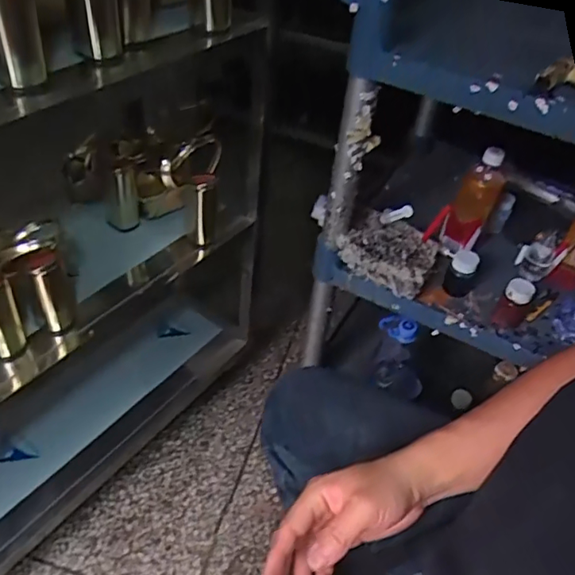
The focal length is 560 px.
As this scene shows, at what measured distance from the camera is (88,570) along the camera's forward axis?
3.280 feet

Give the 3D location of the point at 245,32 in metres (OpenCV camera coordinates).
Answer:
(-0.060, -0.363, 0.794)

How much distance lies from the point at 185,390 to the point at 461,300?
61.2 cm

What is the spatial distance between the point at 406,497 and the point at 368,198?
70.1 cm

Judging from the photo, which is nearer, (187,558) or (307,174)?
(187,558)

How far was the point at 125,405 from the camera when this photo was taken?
110.7cm

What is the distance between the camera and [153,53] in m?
0.702

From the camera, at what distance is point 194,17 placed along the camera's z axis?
77.0 cm

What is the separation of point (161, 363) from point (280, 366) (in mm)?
308

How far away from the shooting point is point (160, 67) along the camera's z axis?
72.2 cm

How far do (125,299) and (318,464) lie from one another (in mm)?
393

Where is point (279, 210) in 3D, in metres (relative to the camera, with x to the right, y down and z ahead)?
(-0.023, -0.213, 1.530)

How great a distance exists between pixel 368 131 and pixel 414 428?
1.276ft

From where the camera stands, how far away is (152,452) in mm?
1173

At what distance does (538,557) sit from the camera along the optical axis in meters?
0.336

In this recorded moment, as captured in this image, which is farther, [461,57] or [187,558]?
[187,558]

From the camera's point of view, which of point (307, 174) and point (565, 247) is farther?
point (307, 174)

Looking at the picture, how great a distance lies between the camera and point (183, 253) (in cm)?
95.3

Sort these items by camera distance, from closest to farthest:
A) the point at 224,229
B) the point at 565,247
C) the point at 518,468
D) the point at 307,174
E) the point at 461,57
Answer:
the point at 518,468 < the point at 461,57 < the point at 565,247 < the point at 224,229 < the point at 307,174

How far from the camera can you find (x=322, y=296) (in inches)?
37.96

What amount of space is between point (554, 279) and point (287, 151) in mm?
788

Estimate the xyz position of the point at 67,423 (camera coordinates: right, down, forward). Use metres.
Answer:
(-0.419, 0.260, 1.061)

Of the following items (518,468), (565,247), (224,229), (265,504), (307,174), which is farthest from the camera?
(307,174)
